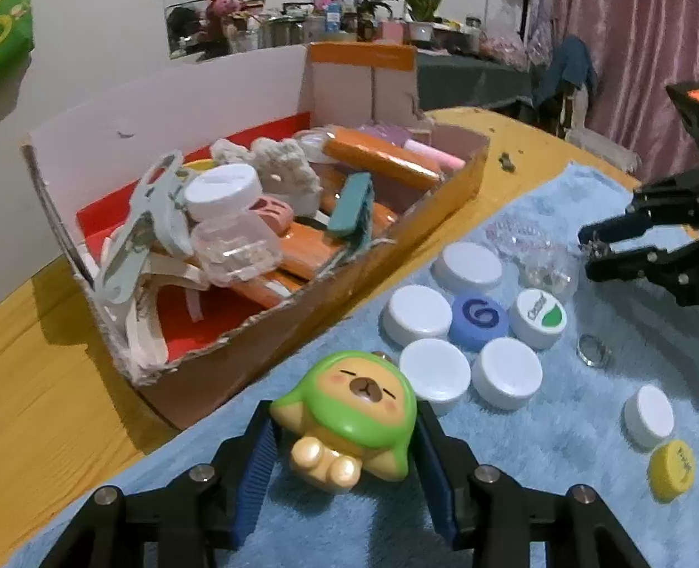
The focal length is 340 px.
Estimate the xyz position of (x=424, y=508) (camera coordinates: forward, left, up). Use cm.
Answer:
(9.9, -2.7, -7.8)

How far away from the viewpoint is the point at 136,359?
126 millimetres

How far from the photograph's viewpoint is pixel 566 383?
136 millimetres

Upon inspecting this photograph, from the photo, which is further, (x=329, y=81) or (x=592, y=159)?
(x=592, y=159)

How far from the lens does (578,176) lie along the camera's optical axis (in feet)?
1.035

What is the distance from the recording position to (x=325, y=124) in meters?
0.338

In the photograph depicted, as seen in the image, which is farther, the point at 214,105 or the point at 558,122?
the point at 558,122

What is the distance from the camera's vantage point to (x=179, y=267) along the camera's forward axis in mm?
129

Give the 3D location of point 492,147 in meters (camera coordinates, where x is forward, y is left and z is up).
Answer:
(0.377, -0.176, 0.174)

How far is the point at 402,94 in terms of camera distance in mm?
264

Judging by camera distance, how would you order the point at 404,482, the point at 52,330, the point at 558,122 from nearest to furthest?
the point at 404,482 → the point at 52,330 → the point at 558,122

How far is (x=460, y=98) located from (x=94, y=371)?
108.1cm

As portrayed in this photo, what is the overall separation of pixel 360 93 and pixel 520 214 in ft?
0.594

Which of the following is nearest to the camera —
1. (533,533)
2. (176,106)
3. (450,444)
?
(533,533)

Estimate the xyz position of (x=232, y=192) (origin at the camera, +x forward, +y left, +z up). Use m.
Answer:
(0.146, 0.053, 0.043)

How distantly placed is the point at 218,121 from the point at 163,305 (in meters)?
0.191

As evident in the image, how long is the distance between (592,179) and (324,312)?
0.378m

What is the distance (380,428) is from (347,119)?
30.9cm

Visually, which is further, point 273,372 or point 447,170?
point 447,170

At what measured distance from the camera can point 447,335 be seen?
0.151 metres

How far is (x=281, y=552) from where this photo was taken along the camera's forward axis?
86 mm

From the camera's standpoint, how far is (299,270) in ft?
0.474

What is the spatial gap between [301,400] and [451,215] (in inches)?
7.61
